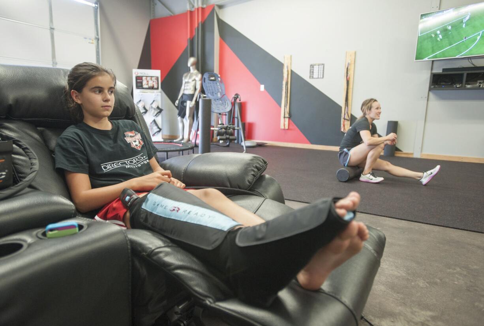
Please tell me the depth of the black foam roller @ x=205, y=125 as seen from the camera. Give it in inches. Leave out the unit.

186.1

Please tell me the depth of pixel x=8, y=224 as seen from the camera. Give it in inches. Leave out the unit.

47.7

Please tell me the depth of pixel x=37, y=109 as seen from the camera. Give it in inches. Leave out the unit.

82.2

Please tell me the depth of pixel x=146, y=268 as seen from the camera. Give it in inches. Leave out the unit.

56.5

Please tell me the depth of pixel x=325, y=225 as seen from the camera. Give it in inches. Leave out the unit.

41.7

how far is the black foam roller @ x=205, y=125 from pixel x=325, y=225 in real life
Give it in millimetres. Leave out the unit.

3812

